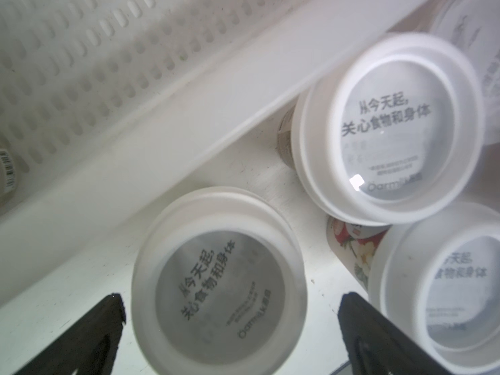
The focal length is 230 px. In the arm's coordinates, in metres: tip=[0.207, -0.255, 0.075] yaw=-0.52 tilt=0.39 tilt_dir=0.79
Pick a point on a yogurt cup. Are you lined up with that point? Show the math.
Yogurt cup: pixel (220, 286)
Spot straight below the gripper: (232, 303)
Error right in the image ≈ -0.006 m
Error up in the image ≈ 0.008 m
Image right, in the arm's axes = (cos(yaw), sin(yaw)) = (cos(-0.52), sin(-0.52)) = (0.868, -0.497)
Image up, in the arm's axes = (-sin(yaw), cos(yaw)) = (0.497, 0.868)
Move = error right * image right + error up * image up = -0.006 * (0.868, -0.497) + 0.008 * (0.497, 0.868) = (-0.001, 0.010) m
New position = tip + move = (0.207, -0.255) + (-0.001, 0.010) = (0.206, -0.245) m
Distance to move = sqrt((-0.001)^2 + 0.010^2) = 0.010 m
Lined up (within 0.02 m)? 0.010 < 0.02, so yes
